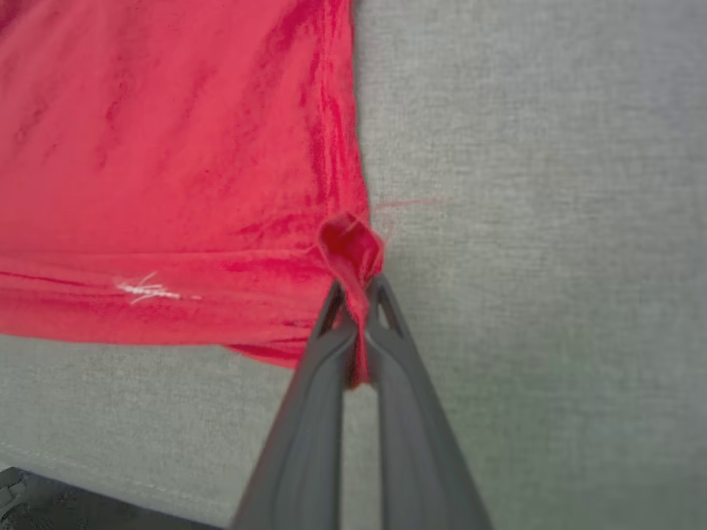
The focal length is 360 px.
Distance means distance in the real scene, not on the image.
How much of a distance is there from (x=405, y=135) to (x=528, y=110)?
49 mm

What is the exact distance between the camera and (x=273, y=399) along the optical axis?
0.463 ft

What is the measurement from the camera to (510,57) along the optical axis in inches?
5.73

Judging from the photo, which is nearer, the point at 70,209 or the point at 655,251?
the point at 655,251

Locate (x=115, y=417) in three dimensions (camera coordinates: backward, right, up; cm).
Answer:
(-15.7, -10.5, -6.7)

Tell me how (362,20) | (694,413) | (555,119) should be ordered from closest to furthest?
(694,413)
(555,119)
(362,20)

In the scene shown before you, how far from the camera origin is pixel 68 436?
16.1 centimetres

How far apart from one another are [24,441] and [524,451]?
21.9cm

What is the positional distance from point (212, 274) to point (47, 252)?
89mm

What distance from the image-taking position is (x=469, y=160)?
0.139 meters

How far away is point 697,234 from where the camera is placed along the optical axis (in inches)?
4.67

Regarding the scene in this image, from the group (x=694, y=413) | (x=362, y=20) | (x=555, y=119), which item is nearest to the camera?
(x=694, y=413)

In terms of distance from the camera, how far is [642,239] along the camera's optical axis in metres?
0.122

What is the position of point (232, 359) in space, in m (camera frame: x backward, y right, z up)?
(-0.147, -0.049, -0.039)

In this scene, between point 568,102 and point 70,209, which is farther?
point 70,209

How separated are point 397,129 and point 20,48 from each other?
229 millimetres

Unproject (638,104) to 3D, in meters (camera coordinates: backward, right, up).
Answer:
(-0.131, 0.108, 0.061)

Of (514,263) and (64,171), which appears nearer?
(514,263)

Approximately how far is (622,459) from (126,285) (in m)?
0.198

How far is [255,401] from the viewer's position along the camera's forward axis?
142 millimetres

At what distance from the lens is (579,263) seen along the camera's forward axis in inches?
4.89

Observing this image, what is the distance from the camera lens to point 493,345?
0.125 m

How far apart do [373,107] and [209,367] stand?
12.9 centimetres
